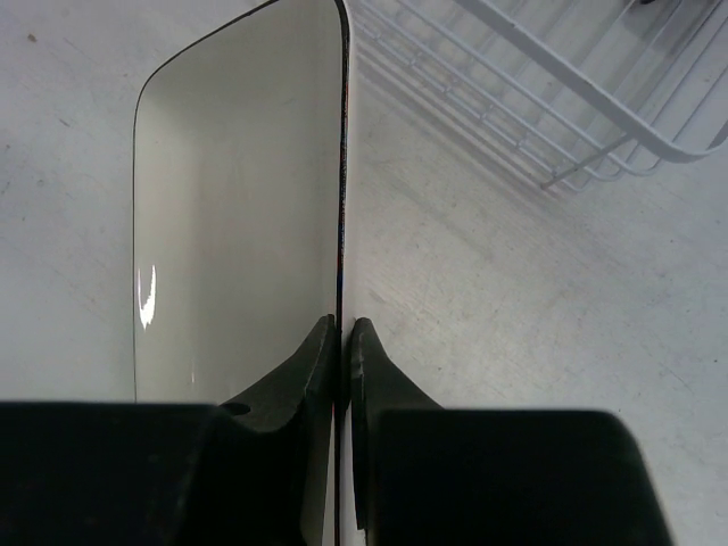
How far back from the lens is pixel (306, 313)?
7.6 in
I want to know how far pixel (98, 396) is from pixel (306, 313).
7.2 in
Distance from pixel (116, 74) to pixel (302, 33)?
8.9 in
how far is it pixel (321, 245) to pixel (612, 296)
8.8 in
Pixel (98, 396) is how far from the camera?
11.2 in
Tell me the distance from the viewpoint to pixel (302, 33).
6.0 in
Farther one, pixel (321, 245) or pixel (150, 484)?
Pixel (321, 245)
